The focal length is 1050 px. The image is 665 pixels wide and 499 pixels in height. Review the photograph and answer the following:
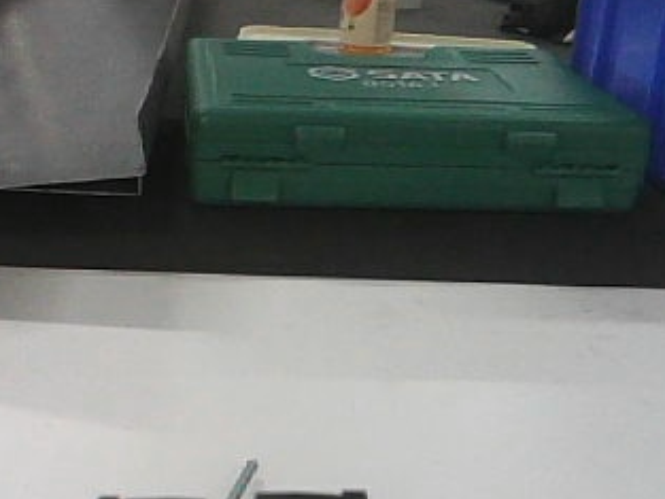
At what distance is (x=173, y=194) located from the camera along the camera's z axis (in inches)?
30.69

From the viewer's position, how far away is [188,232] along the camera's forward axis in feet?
2.511

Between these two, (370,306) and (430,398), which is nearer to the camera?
(430,398)

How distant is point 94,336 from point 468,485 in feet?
0.836

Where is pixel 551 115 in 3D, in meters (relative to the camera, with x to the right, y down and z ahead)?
(0.159, -0.098, 0.797)

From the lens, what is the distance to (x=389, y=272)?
30.39 inches

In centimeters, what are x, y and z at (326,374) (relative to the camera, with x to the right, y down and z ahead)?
(-0.4, 7.5, 62.5)

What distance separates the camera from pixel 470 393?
24.45 inches

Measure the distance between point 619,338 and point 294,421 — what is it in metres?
0.250

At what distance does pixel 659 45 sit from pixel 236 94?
34.4cm

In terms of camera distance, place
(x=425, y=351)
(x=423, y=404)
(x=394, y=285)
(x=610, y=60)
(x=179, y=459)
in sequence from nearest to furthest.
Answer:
(x=179, y=459), (x=423, y=404), (x=425, y=351), (x=394, y=285), (x=610, y=60)

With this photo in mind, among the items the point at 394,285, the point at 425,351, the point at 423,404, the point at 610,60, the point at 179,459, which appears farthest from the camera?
the point at 610,60

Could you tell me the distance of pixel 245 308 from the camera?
0.704 meters

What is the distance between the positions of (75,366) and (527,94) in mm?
432

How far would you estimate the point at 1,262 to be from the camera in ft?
2.427

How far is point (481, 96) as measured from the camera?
83.4 centimetres

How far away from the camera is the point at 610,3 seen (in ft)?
3.265

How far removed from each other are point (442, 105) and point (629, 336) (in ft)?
0.727

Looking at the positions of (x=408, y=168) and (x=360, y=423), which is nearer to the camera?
(x=360, y=423)

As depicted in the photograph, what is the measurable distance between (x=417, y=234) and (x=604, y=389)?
201 mm

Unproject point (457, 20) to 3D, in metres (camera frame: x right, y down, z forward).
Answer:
(0.190, -0.352, 1.660)

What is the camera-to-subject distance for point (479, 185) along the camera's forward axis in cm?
79.8

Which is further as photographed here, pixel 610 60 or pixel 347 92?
pixel 610 60
